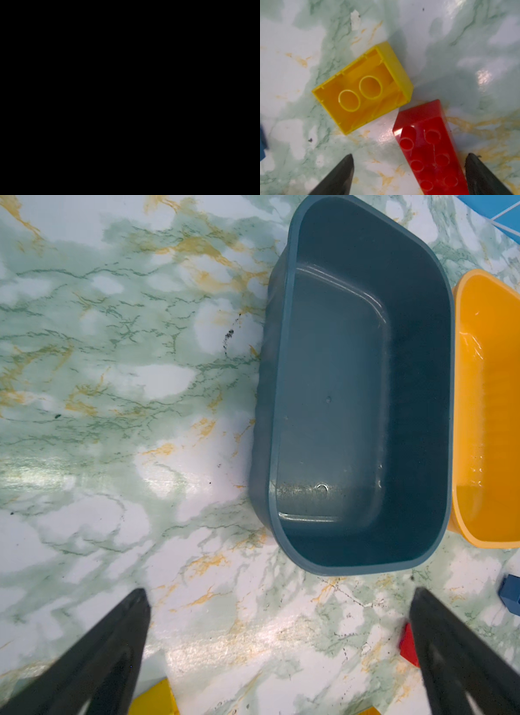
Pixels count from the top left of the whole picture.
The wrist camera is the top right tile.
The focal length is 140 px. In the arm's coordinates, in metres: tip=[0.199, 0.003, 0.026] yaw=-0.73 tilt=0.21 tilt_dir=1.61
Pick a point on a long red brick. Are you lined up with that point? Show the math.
Long red brick: pixel (432, 155)
Where the gripper would land: (406, 161)
Offset right in the image ≈ 0.016 m
Offset up in the image ≈ 0.010 m
Image right, in the arm's axes = (cos(yaw), sin(yaw)) = (cos(-0.73), sin(-0.73)) = (0.745, -0.667)
Image up, in the arm's axes = (-sin(yaw), cos(yaw)) = (0.667, 0.745)
Move = offset right × image right + offset up × image up = 0.016 × (0.745, -0.667) + 0.010 × (0.667, 0.745) = (0.019, -0.003) m
Goal = tip + move = (0.199, 0.003) + (0.019, -0.003) = (0.218, 0.000) m
Length of the move = √(0.019² + (-0.003)²) = 0.019 m
Lined up (within 0.02 m)? 0.019 < 0.02, so yes
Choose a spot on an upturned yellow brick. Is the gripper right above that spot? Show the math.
Upturned yellow brick: pixel (363, 91)
Where the gripper would land: (406, 161)
Offset right in the image ≈ -0.022 m
Offset up in the image ≈ 0.049 m
Image right, in the arm's axes = (cos(yaw), sin(yaw)) = (cos(-0.73), sin(-0.73)) = (0.745, -0.667)
Image up, in the arm's axes = (-sin(yaw), cos(yaw)) = (0.667, 0.745)
Move = offset right × image right + offset up × image up = -0.022 × (0.745, -0.667) + 0.049 × (0.667, 0.745) = (0.016, 0.051) m
Goal = tip + move = (0.199, 0.003) + (0.016, 0.051) = (0.215, 0.054) m
Length of the move = √(0.016² + 0.051²) = 0.053 m
Lined up (within 0.02 m)? 0.053 ≥ 0.02, so no
